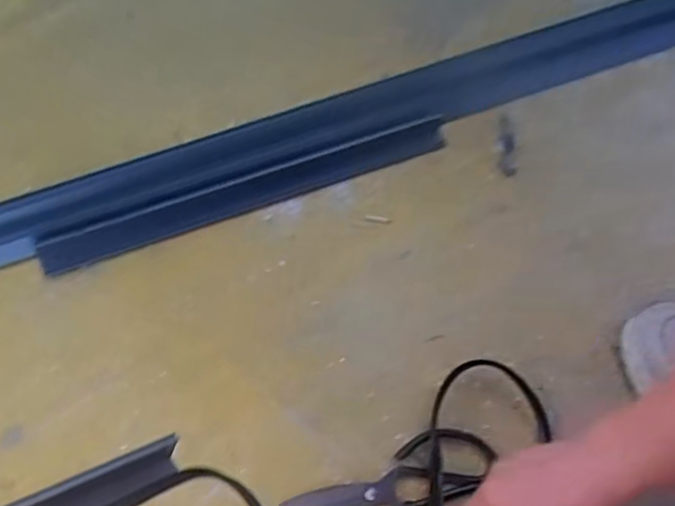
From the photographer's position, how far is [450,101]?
83.6cm

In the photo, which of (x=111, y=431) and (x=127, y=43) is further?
(x=127, y=43)

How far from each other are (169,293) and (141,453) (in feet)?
0.942

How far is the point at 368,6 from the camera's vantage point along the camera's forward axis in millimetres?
920

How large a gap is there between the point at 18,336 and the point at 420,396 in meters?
0.397

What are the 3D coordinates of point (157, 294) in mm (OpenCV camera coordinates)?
(-183, 42, 675)

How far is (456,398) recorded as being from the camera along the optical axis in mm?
677

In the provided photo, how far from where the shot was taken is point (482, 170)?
79.7cm

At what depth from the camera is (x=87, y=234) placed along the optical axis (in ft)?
2.222

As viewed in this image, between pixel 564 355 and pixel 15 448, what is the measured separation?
0.543 m

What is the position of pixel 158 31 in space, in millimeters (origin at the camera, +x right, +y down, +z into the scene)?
(-247, -298, 952)

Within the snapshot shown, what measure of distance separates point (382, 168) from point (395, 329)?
0.604 ft

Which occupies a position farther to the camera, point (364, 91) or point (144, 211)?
point (364, 91)

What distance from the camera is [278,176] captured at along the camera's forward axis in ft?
2.433

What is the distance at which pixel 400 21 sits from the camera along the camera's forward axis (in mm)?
948

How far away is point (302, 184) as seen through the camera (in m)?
0.754

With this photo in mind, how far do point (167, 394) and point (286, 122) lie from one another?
1.067ft

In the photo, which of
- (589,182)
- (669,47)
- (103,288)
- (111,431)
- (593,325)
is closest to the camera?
(111,431)

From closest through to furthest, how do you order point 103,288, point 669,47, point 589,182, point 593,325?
point 103,288 → point 593,325 → point 589,182 → point 669,47

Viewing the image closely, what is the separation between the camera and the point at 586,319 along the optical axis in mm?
741

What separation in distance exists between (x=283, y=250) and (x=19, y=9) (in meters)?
0.502

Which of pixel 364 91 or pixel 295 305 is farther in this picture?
pixel 364 91

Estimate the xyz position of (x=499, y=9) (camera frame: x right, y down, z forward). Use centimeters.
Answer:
(19.5, -30.0, 96.7)
